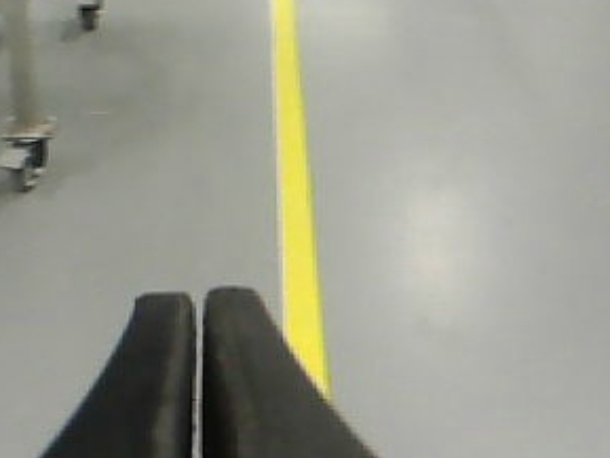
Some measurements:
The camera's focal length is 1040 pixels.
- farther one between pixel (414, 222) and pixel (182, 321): pixel (414, 222)
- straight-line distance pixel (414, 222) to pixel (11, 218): 71 cm
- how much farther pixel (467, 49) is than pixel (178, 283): 76 cm
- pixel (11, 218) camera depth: 183 cm
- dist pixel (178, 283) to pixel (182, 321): 160 cm
